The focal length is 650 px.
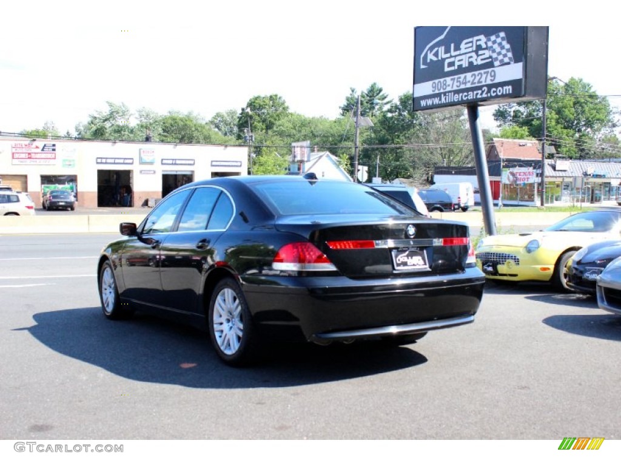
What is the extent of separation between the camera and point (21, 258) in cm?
1541

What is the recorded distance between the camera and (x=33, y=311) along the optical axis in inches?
315

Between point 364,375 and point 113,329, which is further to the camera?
point 113,329

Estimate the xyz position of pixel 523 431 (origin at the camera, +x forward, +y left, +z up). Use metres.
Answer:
(3.79, -1.25, -1.16)

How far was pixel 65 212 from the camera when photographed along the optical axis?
44.3 m

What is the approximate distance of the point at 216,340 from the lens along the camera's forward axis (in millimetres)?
5371

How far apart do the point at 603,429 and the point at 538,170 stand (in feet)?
198

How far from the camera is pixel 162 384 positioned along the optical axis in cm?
485

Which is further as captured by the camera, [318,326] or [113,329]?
[113,329]

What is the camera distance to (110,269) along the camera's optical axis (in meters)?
7.53

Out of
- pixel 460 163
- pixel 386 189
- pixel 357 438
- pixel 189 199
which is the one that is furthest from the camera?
pixel 460 163

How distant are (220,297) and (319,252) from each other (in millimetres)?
1099

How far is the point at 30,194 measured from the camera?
49.3 metres

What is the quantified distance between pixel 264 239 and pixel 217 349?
42.7 inches

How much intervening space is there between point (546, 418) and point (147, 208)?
5023 cm

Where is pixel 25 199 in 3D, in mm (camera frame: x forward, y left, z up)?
(28656, 12582, 1487)

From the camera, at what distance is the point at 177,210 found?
650 cm

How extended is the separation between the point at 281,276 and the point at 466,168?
2423 inches

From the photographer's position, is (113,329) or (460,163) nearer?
(113,329)

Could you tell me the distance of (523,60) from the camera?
1255 cm

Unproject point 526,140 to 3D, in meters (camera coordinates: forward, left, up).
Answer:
(71.75, -23.85, 10.23)

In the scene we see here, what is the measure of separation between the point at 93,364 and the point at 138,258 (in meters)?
1.57

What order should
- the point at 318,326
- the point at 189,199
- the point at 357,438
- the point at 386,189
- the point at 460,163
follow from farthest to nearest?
the point at 460,163 > the point at 386,189 > the point at 189,199 > the point at 318,326 > the point at 357,438
